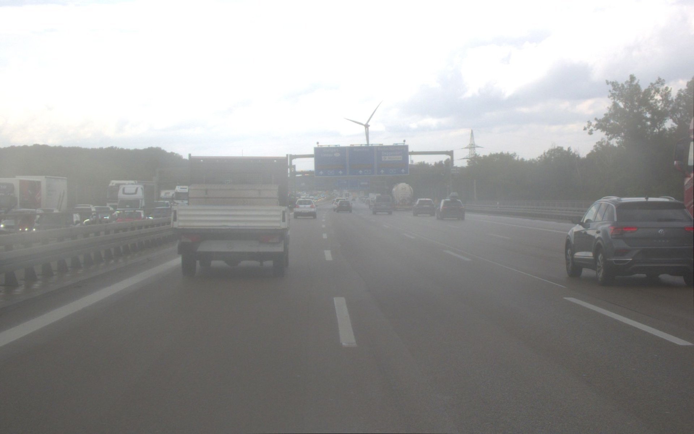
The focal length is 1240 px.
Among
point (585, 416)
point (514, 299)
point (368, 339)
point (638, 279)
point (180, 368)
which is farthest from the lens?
point (638, 279)

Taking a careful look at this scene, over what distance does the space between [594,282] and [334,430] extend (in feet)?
48.0

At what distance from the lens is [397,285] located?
67.6 feet

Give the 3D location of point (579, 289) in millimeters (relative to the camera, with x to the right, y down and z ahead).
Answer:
(3765, 1224, 19810)

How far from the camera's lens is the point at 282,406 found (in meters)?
8.91

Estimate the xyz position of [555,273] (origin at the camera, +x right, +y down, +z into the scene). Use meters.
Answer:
(4.13, 1.18, 24.28)

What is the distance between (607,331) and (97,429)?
24.2ft

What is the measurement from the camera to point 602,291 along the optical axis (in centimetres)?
1983

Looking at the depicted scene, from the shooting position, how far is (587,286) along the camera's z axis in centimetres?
2073

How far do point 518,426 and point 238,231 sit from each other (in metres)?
13.2

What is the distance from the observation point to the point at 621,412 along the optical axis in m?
8.60

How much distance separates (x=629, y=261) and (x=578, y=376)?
984 centimetres

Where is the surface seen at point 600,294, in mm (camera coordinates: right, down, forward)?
(3904, 1245, 18932)

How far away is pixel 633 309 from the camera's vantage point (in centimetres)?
1655

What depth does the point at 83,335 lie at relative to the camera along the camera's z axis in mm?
13190

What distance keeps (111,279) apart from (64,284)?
99.4 inches

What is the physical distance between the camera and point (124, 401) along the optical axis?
29.8ft

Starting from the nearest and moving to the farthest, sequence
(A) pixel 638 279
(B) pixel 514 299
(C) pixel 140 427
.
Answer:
(C) pixel 140 427 < (B) pixel 514 299 < (A) pixel 638 279

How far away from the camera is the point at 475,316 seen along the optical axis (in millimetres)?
15478

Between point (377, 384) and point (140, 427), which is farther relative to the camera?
point (377, 384)

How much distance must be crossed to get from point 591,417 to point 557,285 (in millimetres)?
12518

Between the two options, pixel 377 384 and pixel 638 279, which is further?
pixel 638 279

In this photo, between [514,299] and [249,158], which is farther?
[249,158]
